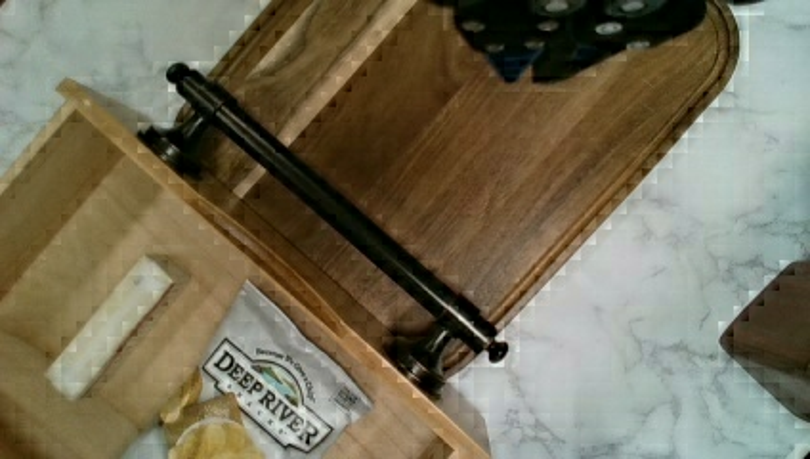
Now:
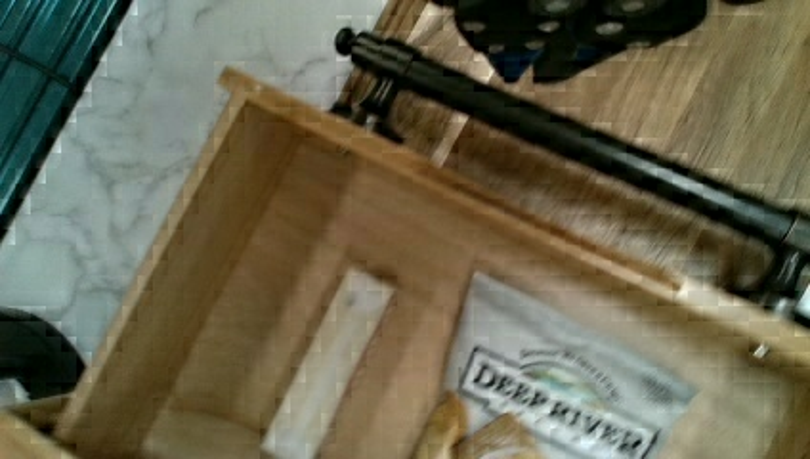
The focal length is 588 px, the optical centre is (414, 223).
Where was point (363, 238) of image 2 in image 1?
[172, 228]
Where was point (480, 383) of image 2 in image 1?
[219, 366]
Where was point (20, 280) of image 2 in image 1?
out of view
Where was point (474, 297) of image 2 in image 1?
[241, 299]
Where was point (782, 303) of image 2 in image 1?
[417, 367]
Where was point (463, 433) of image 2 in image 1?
[195, 400]
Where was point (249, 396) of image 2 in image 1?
[52, 331]
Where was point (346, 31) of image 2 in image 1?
[179, 65]
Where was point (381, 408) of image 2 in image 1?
[152, 364]
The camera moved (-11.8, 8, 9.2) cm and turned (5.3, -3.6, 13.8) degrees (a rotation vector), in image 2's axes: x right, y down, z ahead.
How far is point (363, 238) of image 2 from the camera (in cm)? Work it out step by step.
Match in image 1: (172, 228)
Lens distortion: small
Corrected for the turn = (172, 228) rotated by (-5.3, 3.6, -13.8) degrees = (226, 334)
Parallax in x = 226 - 363 = -137 px
Pixels from centre = 226 - 414 = -188 px
Depth = (focal length * move right - pixels from centre * move ahead) / parallax = (588 * (-11.8) - (-188) * 9.2) / (-137) = (-6938.4 - (-1729.6)) / (-137) = -5208.8 / (-137) = 38.0 cm
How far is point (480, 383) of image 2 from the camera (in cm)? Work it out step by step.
Match in image 1: (219, 366)
Lens distortion: small
Corrected for the turn = (219, 366) rotated by (-5.3, 3.6, -13.8) degrees = (300, 461)
Parallax in x = 300 - 480 = -180 px
Pixels from centre = 300 - 414 = -114 px
Depth = (focal length * move right - pixels from centre * move ahead) / parallax = (588 * (-11.8) - (-114) * 9.2) / (-180) = (-6938.4 - (-1048.8)) / (-180) = -5889.6 / (-180) = 32.7 cm
